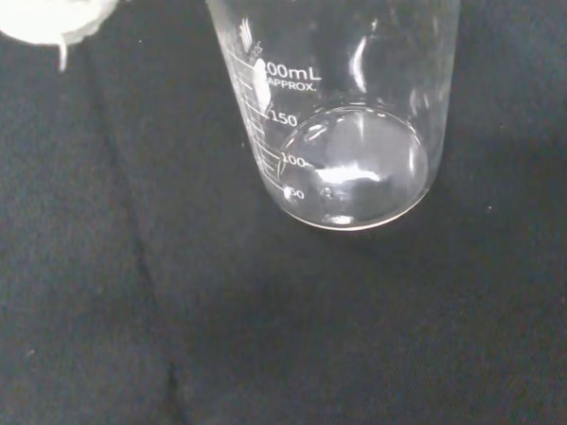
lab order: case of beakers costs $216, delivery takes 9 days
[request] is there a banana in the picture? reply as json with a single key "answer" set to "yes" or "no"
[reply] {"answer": "no"}
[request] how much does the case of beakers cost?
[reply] the case of beakers costs $216.
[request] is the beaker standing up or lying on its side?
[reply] the beaker is standing upright.
[request] Is it more than 42 centimeters from the camera to the spot at pixel (49, 414)? Answer yes or no.
[reply] no
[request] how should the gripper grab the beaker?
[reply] grip it gently around the sides with even pressure, since it looks like glass and could crack or slip.
